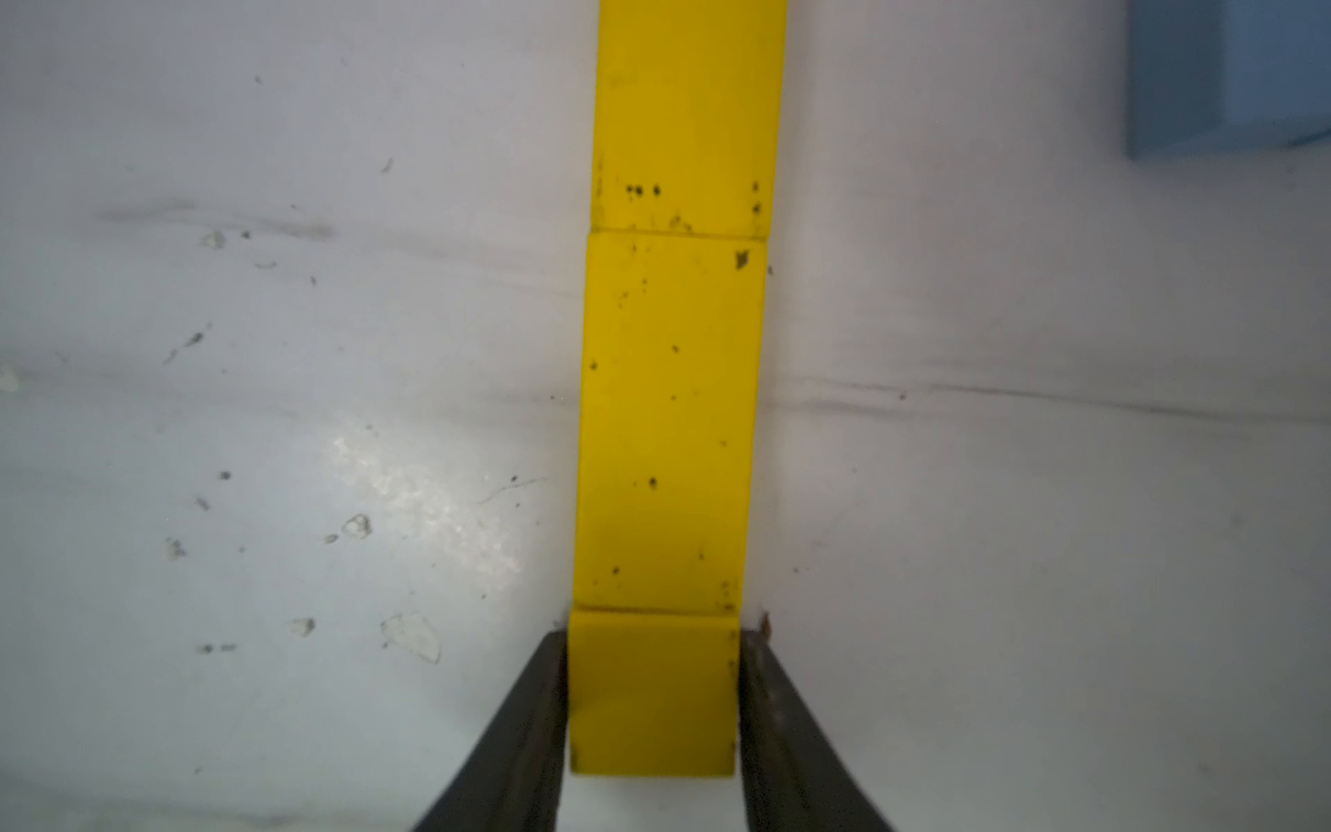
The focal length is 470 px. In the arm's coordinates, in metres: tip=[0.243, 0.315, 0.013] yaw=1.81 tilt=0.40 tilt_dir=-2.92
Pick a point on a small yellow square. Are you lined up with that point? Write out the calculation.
Small yellow square: pixel (651, 698)
Where the gripper would land: (652, 665)
Error right in the picture ≈ -0.001 m
Error up in the picture ≈ 0.001 m
Picture right, in the arm's axes = (cos(yaw), sin(yaw)) = (cos(1.81), sin(1.81)) = (-0.237, 0.972)
Picture up, in the arm's axes = (-sin(yaw), cos(yaw)) = (-0.972, -0.237)
Move = error right * picture right + error up * picture up = -0.001 * (-0.237, 0.972) + 0.001 * (-0.972, -0.237) = (-0.001, -0.001) m
Goal = tip + move = (0.243, 0.315) + (-0.001, -0.001) = (0.242, 0.314) m
Distance to move = sqrt((-0.001)^2 + (-0.001)^2) = 0.001 m
Lined up (within 0.02 m)? 0.001 < 0.02, so yes
